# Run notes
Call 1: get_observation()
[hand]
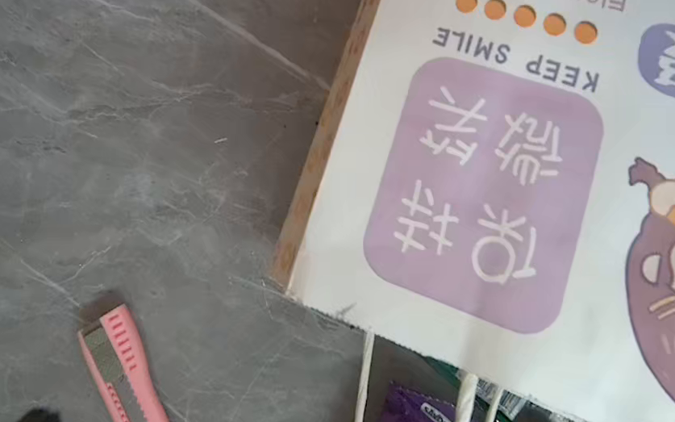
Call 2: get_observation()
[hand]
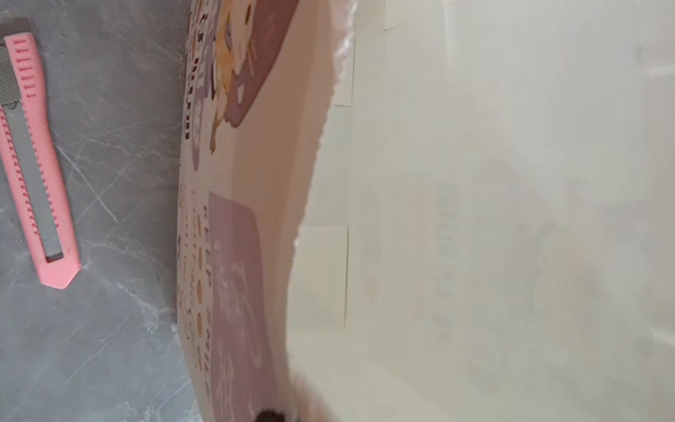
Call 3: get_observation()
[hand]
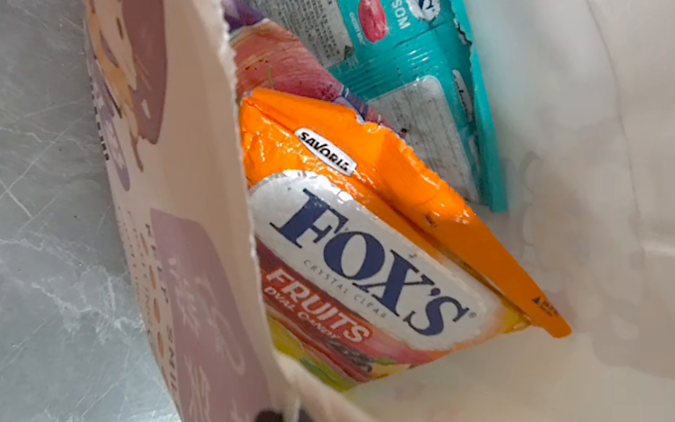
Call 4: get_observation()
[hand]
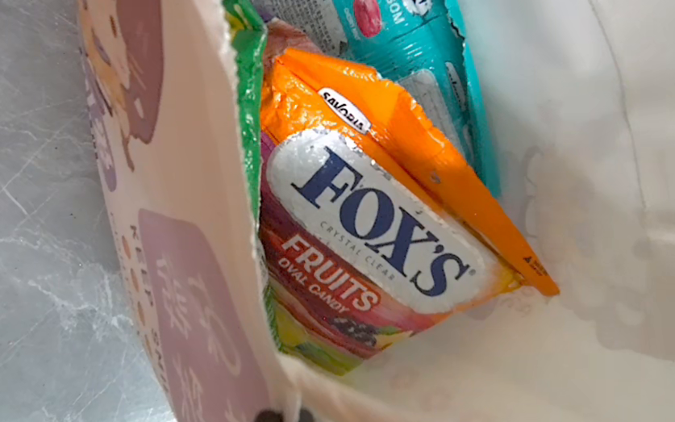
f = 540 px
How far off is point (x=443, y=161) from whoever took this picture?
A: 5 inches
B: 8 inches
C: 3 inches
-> B: 8 inches
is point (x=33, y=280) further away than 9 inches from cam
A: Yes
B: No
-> A: Yes
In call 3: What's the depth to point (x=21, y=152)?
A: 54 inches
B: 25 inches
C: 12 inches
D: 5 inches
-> C: 12 inches
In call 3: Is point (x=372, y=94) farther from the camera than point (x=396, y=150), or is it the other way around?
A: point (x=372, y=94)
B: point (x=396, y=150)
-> A: point (x=372, y=94)
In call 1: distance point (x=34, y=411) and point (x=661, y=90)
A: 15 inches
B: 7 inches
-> A: 15 inches
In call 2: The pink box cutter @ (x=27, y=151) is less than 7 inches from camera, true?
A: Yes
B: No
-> B: No
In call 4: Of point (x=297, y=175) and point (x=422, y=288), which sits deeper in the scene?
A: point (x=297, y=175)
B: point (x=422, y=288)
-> B: point (x=422, y=288)
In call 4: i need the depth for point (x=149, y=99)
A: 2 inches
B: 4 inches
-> B: 4 inches
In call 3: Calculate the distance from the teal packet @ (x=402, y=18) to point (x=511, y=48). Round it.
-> 2 inches
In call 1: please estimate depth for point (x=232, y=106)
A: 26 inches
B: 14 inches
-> B: 14 inches
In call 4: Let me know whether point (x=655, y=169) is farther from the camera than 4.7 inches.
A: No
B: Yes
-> B: Yes
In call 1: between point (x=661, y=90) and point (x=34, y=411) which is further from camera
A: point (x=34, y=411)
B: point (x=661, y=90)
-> A: point (x=34, y=411)
